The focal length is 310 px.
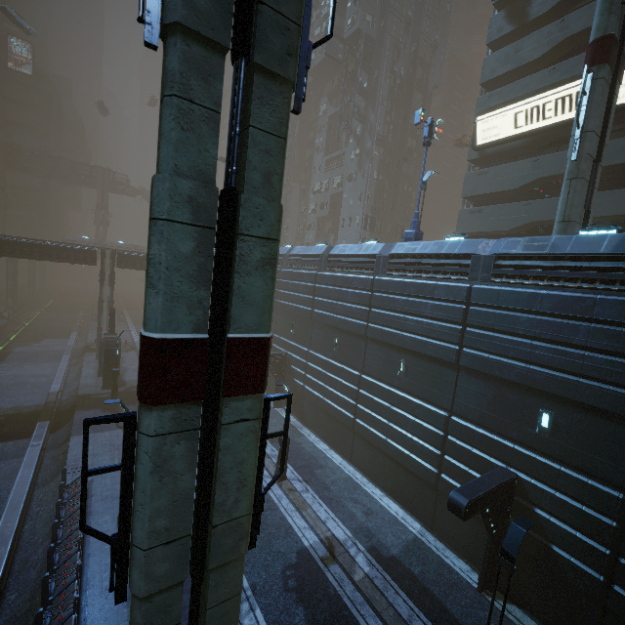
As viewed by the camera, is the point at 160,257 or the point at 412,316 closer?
the point at 160,257

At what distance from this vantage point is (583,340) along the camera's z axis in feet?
34.3

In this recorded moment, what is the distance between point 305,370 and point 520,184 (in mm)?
21067

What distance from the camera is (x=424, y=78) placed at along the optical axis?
142 feet

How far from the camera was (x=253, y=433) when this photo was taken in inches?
237

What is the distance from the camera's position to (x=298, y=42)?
210 inches

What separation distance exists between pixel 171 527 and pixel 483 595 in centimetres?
1347

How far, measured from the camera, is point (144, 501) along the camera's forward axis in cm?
514

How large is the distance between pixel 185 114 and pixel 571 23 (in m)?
29.5

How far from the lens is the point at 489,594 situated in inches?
481

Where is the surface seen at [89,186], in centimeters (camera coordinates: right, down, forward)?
(-4994, -2830, 6994)

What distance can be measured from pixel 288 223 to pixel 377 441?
42.9 meters

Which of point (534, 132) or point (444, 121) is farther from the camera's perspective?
point (444, 121)

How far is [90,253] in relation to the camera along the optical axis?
105ft

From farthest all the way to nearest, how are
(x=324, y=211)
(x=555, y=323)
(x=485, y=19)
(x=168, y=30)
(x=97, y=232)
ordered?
(x=485, y=19) → (x=97, y=232) → (x=324, y=211) → (x=555, y=323) → (x=168, y=30)

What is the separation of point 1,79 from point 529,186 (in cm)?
10171

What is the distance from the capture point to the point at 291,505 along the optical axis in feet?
51.8

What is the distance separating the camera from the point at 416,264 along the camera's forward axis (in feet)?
55.4

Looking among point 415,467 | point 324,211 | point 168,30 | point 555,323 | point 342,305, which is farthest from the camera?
point 324,211

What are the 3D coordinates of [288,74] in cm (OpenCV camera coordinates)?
(-41, -406, 533)

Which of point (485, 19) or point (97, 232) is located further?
point (485, 19)

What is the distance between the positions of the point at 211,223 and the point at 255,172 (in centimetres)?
120

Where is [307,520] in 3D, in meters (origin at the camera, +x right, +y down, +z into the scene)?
(-0.26, 9.92, 14.88)
